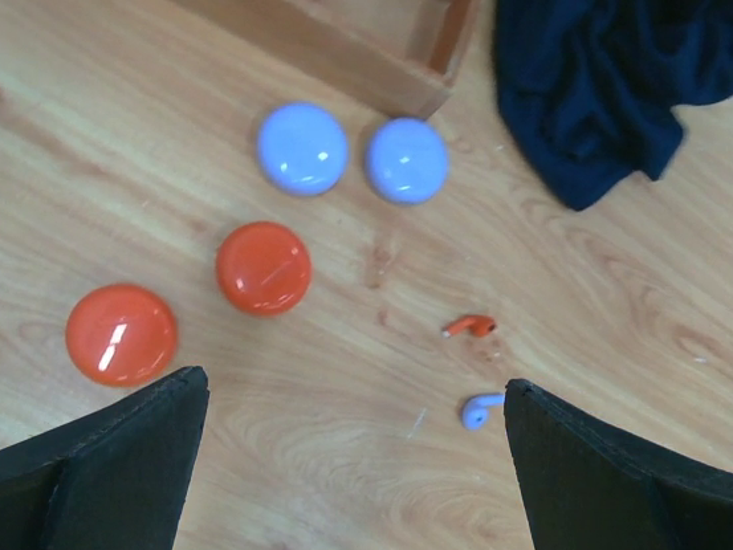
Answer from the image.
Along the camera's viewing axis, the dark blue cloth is three hundred thirteen millimetres out.
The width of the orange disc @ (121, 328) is forty-nine millimetres.
